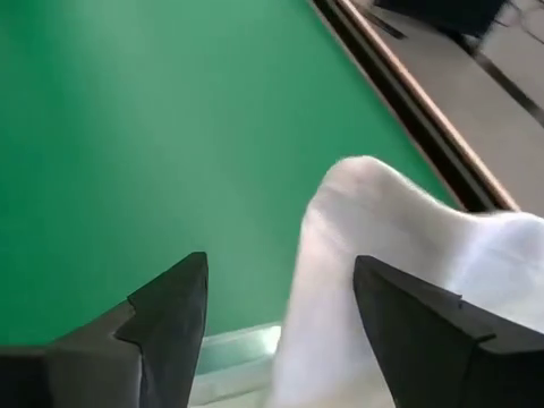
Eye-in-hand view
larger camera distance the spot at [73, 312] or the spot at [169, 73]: the spot at [169, 73]
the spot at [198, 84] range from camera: 38.5 centimeters
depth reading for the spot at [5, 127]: 33.0 centimeters
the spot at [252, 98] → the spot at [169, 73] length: 9.8 centimeters
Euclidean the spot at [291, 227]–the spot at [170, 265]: 9.7 centimeters
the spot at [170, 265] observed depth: 26.5 centimeters
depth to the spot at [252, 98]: 37.9 centimeters
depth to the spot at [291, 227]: 29.3 centimeters
